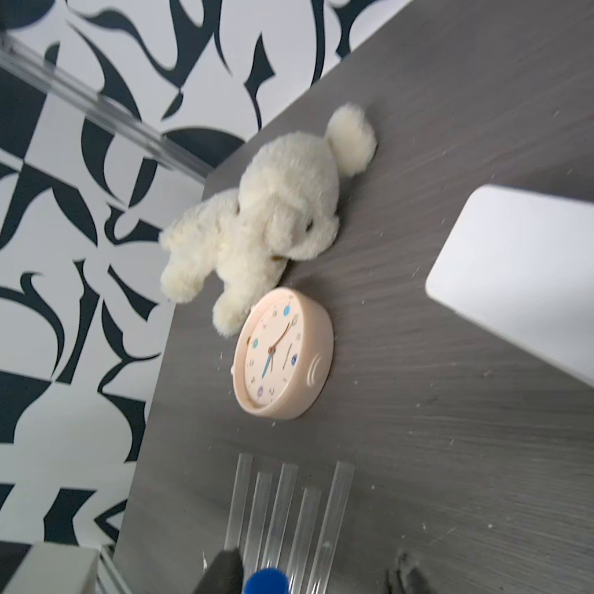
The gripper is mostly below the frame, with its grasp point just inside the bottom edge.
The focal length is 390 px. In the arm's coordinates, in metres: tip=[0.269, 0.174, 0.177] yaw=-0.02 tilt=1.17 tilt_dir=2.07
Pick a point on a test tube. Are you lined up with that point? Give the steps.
Test tube: at (267, 578)
Spot straight below the gripper: (587, 563)
Error right in the picture ~ -0.008 m
Error up in the picture ~ -0.001 m
Picture right, in the arm's axes = (cos(yaw), sin(yaw)) = (cos(-0.02), sin(-0.02)) = (1.000, -0.020)
Picture up, in the arm's axes = (-sin(yaw), cos(yaw)) = (0.020, 1.000)
Move = error right * picture right + error up * picture up = -0.008 * (1.000, -0.020) + (-0.001) * (0.020, 1.000) = (-0.008, -0.001) m
Target = tip + move = (0.269, 0.174) + (-0.008, -0.001) = (0.261, 0.173) m
Distance to move = sqrt((-0.008)**2 + (-0.001)**2) = 0.008 m
Lined up (within 0.02 m)? 0.008 < 0.02, so yes
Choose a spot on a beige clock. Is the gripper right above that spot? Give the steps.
Beige clock: at (286, 338)
Spot straight below the gripper: (587, 563)
Error right in the picture ~ -0.200 m
Error up in the picture ~ 0.178 m
Picture right, in the arm's axes = (cos(yaw), sin(yaw)) = (cos(-0.02), sin(-0.02)) = (1.000, -0.020)
Picture up, in the arm's axes = (-sin(yaw), cos(yaw)) = (0.020, 1.000)
Move = error right * picture right + error up * picture up = -0.200 * (1.000, -0.020) + 0.178 * (0.020, 1.000) = (-0.196, 0.182) m
Target = tip + move = (0.269, 0.174) + (-0.196, 0.182) = (0.073, 0.356) m
Distance to move = sqrt((-0.196)**2 + 0.182**2) = 0.267 m
Lined up (within 0.02 m)? 0.267 >= 0.02, so no
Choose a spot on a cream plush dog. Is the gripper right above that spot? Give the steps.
Cream plush dog: at (271, 220)
Spot straight below the gripper: (587, 563)
Error right in the picture ~ -0.157 m
Error up in the picture ~ 0.256 m
Picture right, in the arm's axes = (cos(yaw), sin(yaw)) = (cos(-0.02), sin(-0.02)) = (1.000, -0.020)
Picture up, in the arm's axes = (-sin(yaw), cos(yaw)) = (0.020, 1.000)
Move = error right * picture right + error up * picture up = -0.157 * (1.000, -0.020) + 0.256 * (0.020, 1.000) = (-0.152, 0.259) m
Target = tip + move = (0.269, 0.174) + (-0.152, 0.259) = (0.117, 0.433) m
Distance to move = sqrt((-0.152)**2 + 0.259**2) = 0.300 m
Lined up (within 0.02 m)? 0.300 >= 0.02, so no
